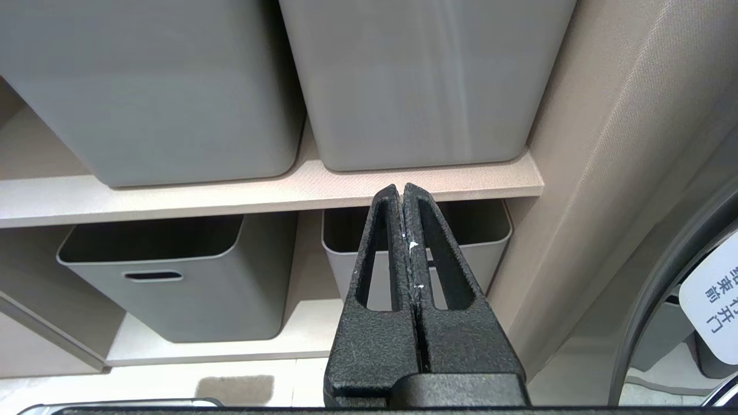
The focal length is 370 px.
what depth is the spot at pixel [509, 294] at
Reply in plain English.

Its depth is about 0.522 m.

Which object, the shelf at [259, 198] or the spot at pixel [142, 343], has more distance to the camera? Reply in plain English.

The spot at pixel [142, 343] is farther.

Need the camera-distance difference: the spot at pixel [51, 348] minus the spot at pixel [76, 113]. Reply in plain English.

By about 0.281 m.

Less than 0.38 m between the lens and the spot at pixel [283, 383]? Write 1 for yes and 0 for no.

0

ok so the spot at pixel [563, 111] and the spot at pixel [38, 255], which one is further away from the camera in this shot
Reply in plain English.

Looks like the spot at pixel [38, 255].

